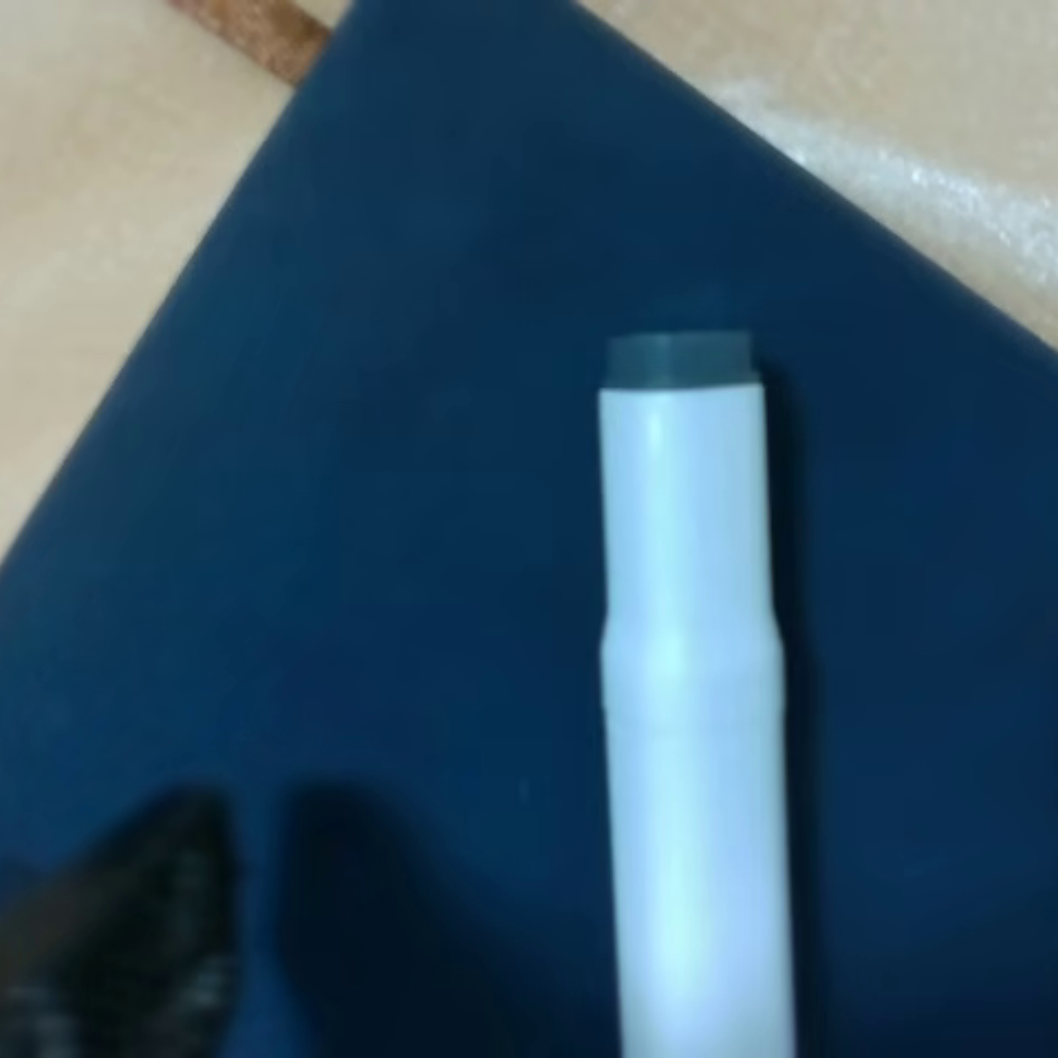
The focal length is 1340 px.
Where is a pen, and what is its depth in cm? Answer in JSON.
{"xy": [686, 706], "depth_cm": 13.6}
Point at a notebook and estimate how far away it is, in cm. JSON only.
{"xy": [360, 552], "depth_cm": 15.0}
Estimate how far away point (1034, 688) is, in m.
0.161
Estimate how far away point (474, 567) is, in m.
0.152
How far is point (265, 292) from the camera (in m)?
0.146
